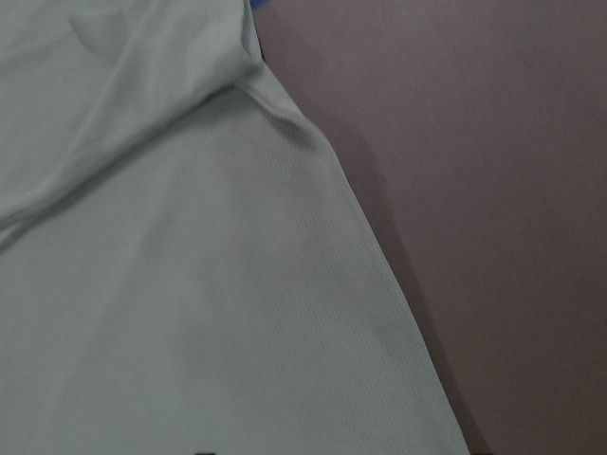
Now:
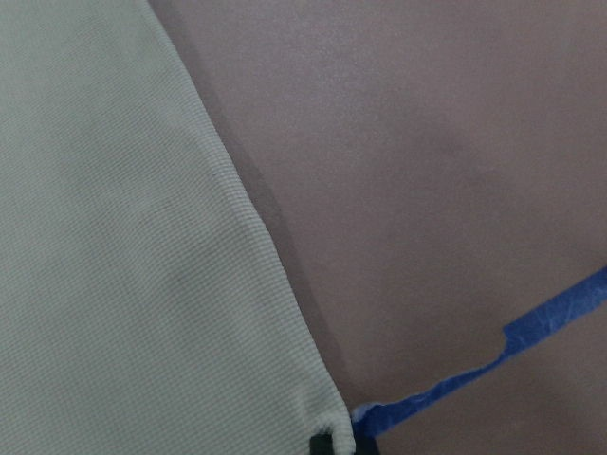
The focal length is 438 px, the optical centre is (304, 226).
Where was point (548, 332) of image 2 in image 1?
out of view
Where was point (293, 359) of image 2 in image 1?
out of view
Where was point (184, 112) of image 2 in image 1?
[416, 383]
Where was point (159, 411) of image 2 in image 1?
out of view
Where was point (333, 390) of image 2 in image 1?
out of view
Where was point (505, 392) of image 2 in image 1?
out of view
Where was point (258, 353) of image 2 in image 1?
out of view
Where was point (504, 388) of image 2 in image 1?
out of view
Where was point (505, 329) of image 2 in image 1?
out of view
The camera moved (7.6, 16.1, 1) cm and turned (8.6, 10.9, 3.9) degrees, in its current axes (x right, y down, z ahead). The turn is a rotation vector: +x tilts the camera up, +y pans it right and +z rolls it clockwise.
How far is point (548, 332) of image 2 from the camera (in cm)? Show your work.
In image 1: out of view, so can't triangulate
Depth ≈ 15.1 cm
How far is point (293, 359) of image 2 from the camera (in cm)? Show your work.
In image 1: out of view, so can't triangulate
Depth ≈ 16.1 cm
